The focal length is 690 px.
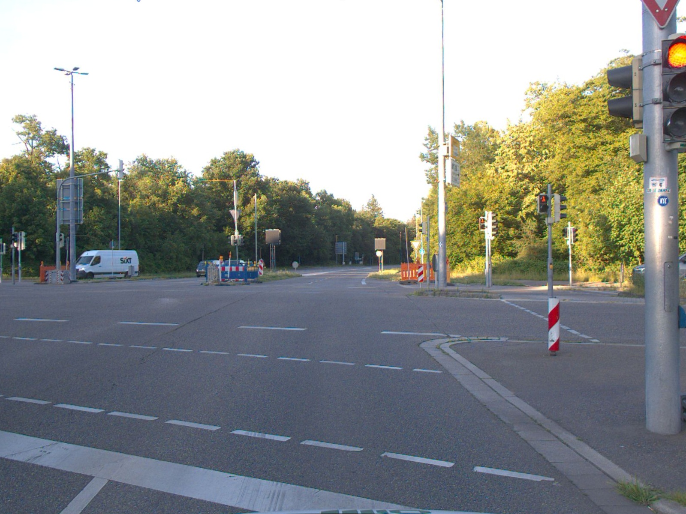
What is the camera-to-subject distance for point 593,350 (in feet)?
34.8

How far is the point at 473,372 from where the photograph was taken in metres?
8.93

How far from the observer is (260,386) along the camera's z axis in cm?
782

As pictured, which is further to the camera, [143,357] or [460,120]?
[460,120]

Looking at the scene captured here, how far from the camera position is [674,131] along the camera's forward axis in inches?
223

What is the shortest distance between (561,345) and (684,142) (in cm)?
506

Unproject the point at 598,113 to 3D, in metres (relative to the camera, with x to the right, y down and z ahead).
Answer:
(19.39, -10.42, 52.61)

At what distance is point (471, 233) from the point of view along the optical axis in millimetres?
61228

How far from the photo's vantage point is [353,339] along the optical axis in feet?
40.0

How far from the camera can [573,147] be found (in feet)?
171

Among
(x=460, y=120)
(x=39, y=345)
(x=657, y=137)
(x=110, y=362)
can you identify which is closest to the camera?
(x=657, y=137)

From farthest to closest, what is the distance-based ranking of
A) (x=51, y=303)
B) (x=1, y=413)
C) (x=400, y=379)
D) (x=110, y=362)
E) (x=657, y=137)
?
(x=51, y=303) → (x=110, y=362) → (x=400, y=379) → (x=1, y=413) → (x=657, y=137)

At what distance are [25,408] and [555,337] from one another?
888 centimetres

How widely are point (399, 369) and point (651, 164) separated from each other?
418 centimetres

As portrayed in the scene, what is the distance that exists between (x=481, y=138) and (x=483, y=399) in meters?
71.7

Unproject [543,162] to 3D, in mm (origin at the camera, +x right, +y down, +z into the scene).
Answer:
(18868, -8436, 65276)

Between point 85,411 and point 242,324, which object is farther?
point 242,324

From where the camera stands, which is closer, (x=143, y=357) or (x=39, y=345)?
(x=143, y=357)

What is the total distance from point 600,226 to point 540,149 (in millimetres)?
15953

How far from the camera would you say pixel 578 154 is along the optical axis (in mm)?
51076

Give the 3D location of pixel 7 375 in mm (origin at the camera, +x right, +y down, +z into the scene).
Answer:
(-4106, 1380, 8472)

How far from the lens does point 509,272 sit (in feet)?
165

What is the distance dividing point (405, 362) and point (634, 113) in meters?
4.59
